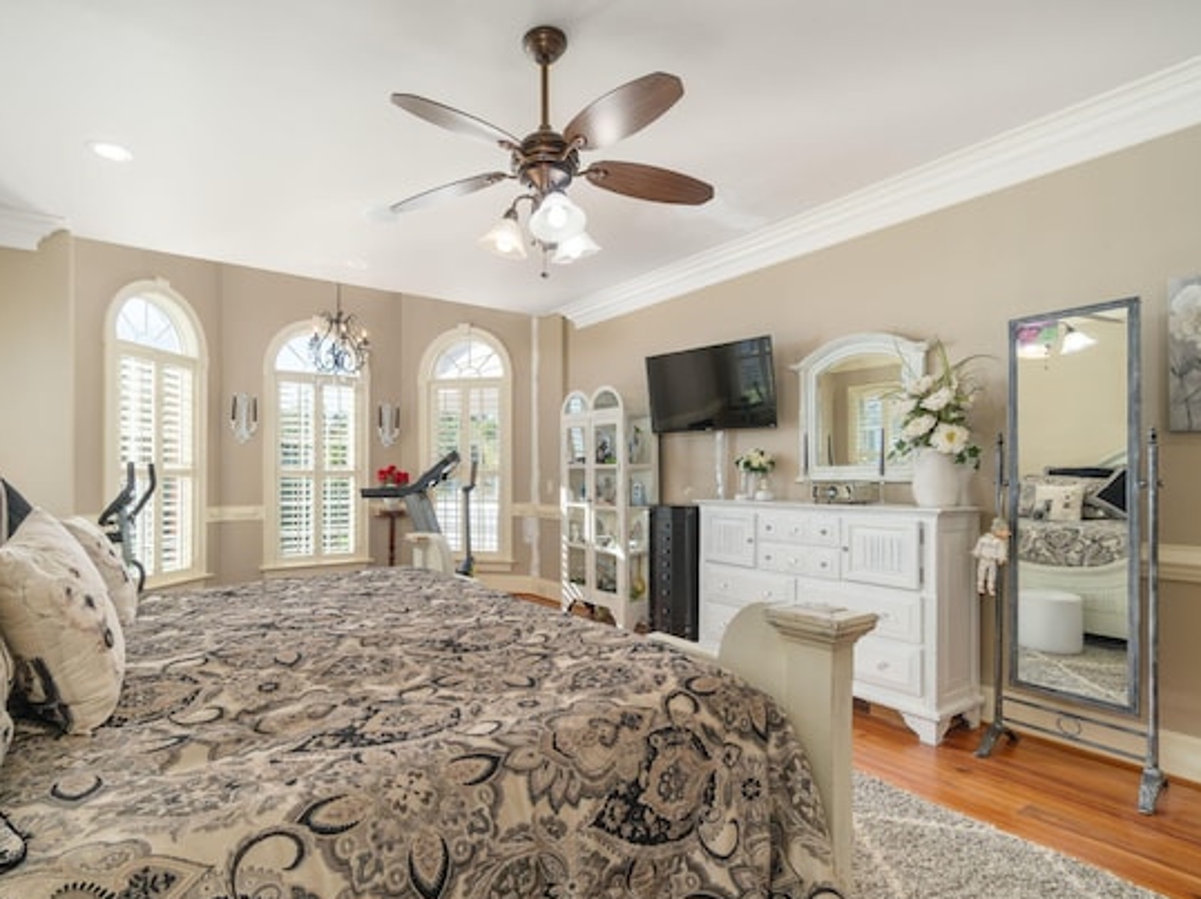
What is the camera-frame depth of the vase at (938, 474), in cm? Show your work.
Edge pixels: (911, 470), (973, 470)
True size parallel to the image plane ≈ 29.6 cm
Apparent size = 973 - 911 = 62 px
Focal length ≈ 610 px
Distance = focal length * true size / apparent size = 610 * 29.6 / 62 = 291.2 cm
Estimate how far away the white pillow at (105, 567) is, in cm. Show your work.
Edge pixels: (69, 516), (133, 623)
True size parallel to the image plane ≈ 35.8 cm
Apparent size = sqrt((133 - 69)^2 + (623 - 516)^2) = 125 px
Distance = focal length * true size / apparent size = 610 * 35.8 / 125 = 174.7 cm
